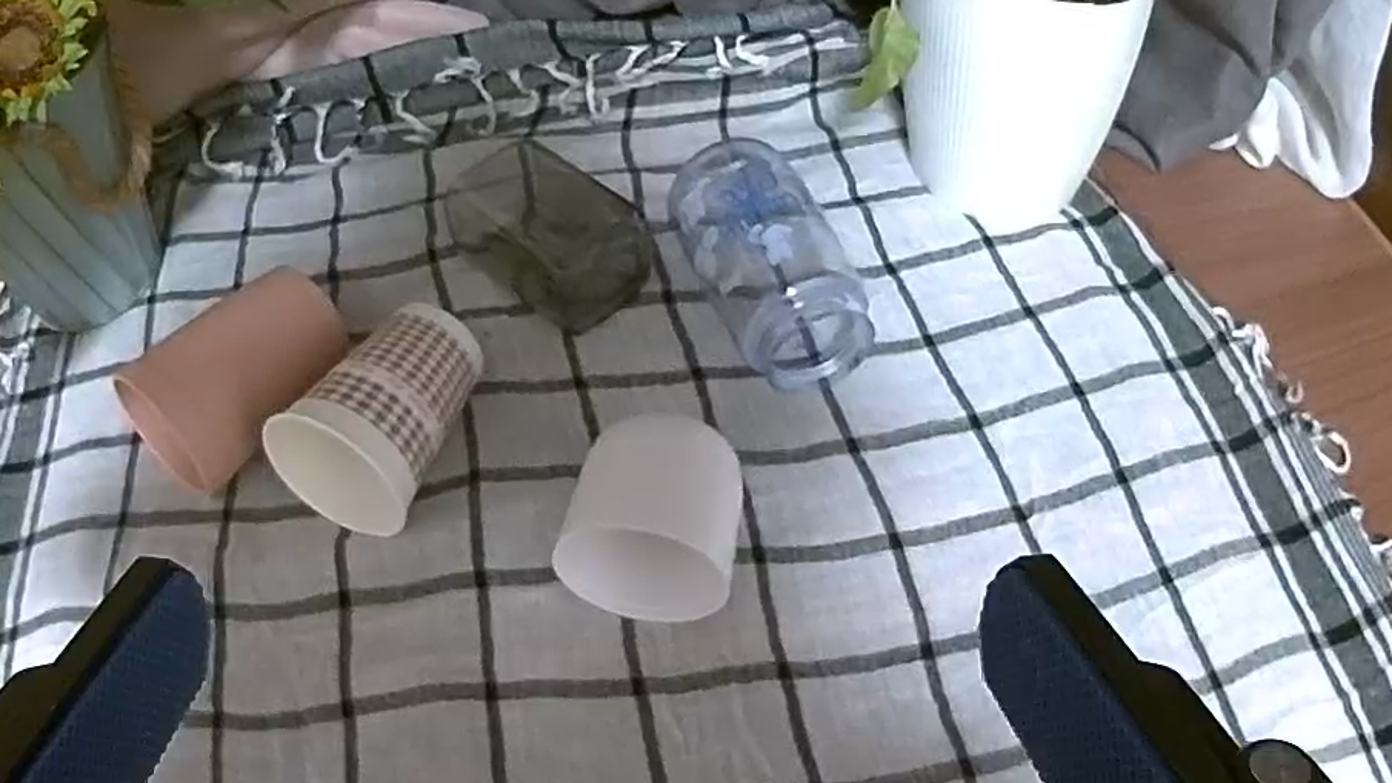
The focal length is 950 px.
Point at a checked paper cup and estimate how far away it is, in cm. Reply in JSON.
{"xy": [376, 417], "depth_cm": 38.4}
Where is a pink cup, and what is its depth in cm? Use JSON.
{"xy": [234, 376], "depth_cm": 41.6}
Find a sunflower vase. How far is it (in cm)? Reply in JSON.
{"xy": [26, 114], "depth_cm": 34.8}
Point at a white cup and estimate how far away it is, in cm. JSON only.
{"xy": [652, 514], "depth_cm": 33.3}
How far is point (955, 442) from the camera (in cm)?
41.2
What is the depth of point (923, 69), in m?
0.468
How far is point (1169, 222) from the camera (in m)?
0.499
